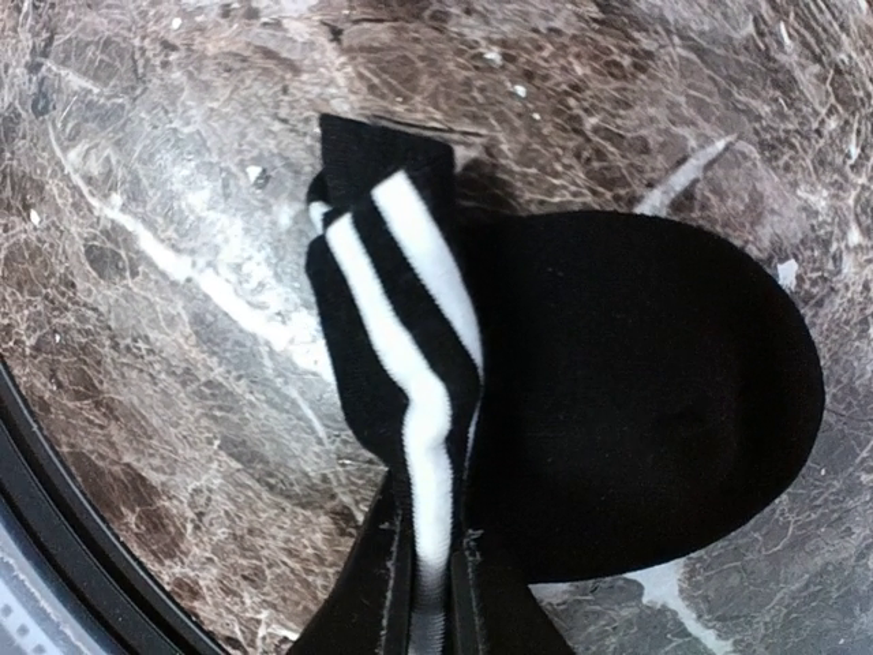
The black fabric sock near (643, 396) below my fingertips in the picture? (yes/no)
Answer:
No.
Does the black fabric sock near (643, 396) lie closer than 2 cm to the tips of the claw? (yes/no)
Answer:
No.
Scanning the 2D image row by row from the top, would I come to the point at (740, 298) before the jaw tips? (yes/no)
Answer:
Yes.
